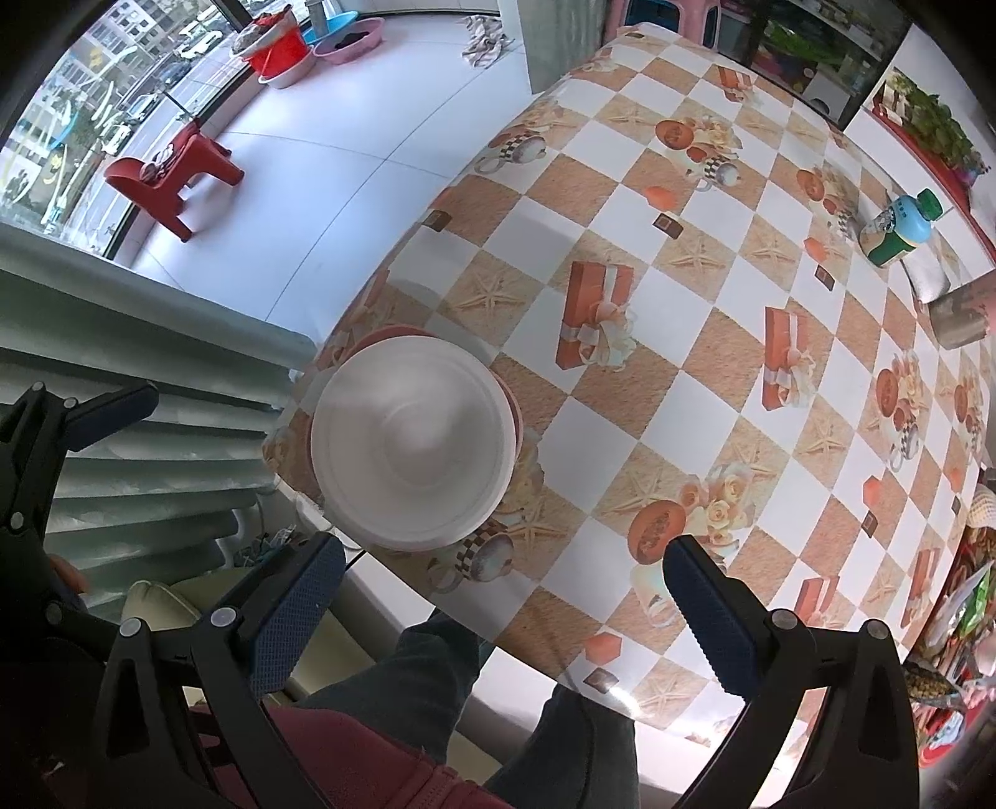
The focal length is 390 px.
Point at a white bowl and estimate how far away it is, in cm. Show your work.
Location: (413, 430)
Opposite edges: (413, 336), (413, 551)
Apparent size = 551 - 336 = 215 px
True size ≈ 13.5 cm
Depth = focal length × true size / apparent size = 390 × 13.5 / 215 = 24.5 cm
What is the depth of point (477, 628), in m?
0.275
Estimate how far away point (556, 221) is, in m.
0.294
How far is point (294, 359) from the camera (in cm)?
73.9
